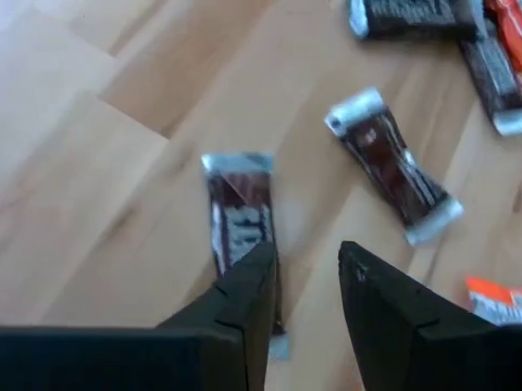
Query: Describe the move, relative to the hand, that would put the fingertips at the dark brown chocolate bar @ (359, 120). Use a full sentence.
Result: To touch the dark brown chocolate bar @ (359, 120), the robot must shift its gripper 0.030 m right, 0.032 m up and 0.083 m forward.
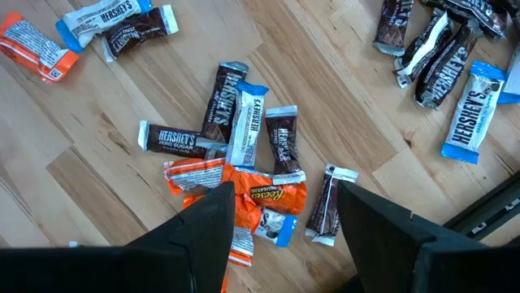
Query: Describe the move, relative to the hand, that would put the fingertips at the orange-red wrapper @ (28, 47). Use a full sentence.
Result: To touch the orange-red wrapper @ (28, 47), the robot must shift its gripper 0.239 m left, 0.057 m up and 0.173 m forward.
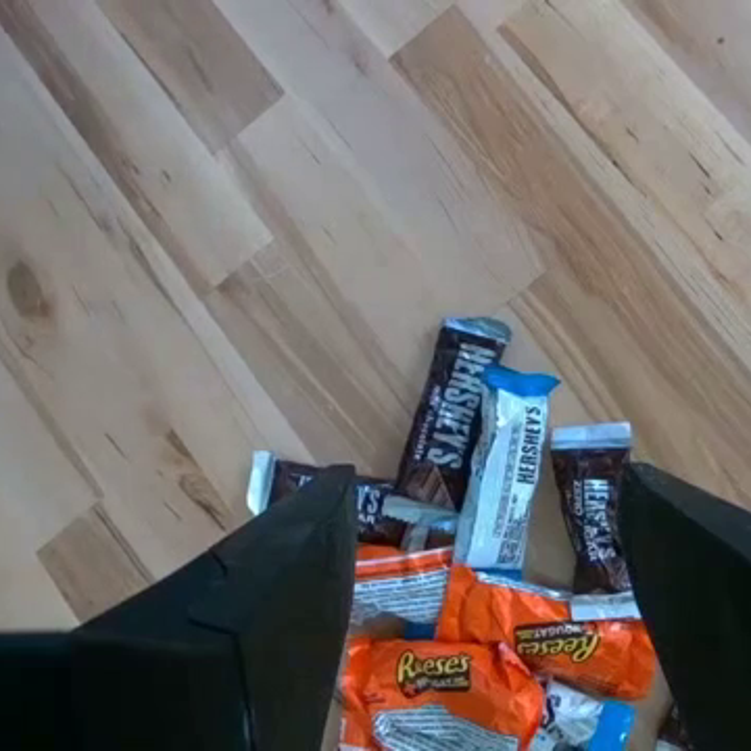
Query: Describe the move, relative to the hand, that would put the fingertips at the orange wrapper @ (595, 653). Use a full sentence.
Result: To touch the orange wrapper @ (595, 653), the robot must shift its gripper 0.051 m right, 0.133 m down and 0.109 m forward.
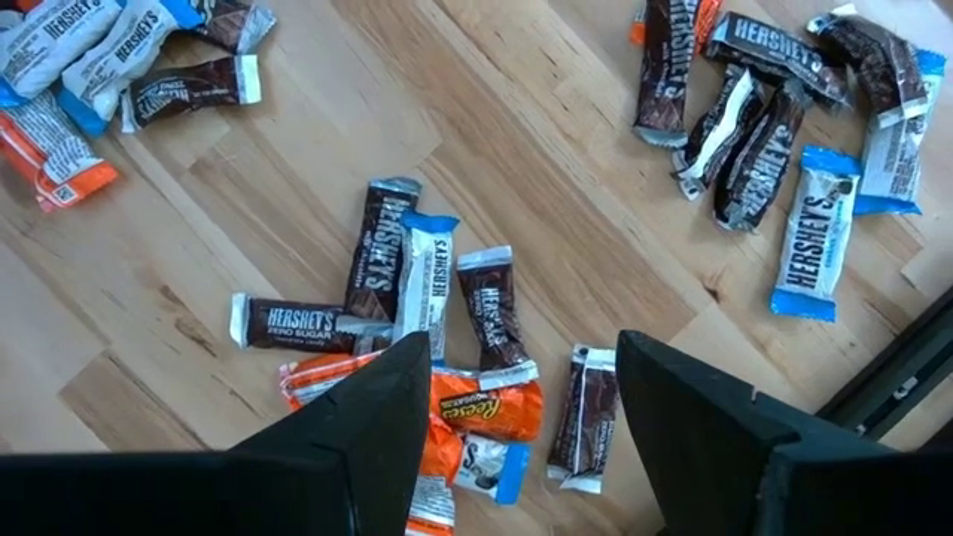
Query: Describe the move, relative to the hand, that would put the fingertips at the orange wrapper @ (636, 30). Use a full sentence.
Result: To touch the orange wrapper @ (636, 30), the robot must shift its gripper 0.075 m right, 0.087 m up and 0.208 m forward.
